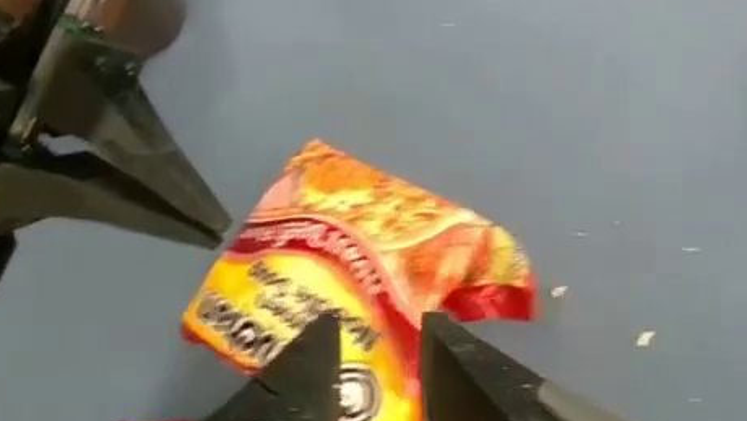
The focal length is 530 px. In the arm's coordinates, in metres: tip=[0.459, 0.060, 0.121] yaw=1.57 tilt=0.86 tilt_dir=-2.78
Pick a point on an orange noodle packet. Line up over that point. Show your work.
Orange noodle packet: pixel (356, 247)
Going straight down, the gripper lands at: (481, 410)
Error right in the picture ≈ -0.029 m
Error up in the picture ≈ 0.050 m
Picture right, in the arm's axes = (cos(yaw), sin(yaw)) = (cos(1.57), sin(1.57)) = (0.001, 1.000)
Picture up, in the arm's axes = (-sin(yaw), cos(yaw)) = (-1.000, 0.001)
Move = error right · picture right + error up · picture up = -0.029 · (0.001, 1.000) + 0.050 · (-1.000, 0.001) = (-0.050, -0.029) m
New position = tip + move = (0.459, 0.060) + (-0.050, -0.029) = (0.409, 0.031) m
Distance to move = √((-0.050)² + (-0.029)²) = 0.058 m
Lined up to begin with (within 0.02 m)? 0.058 ≥ 0.02, so no
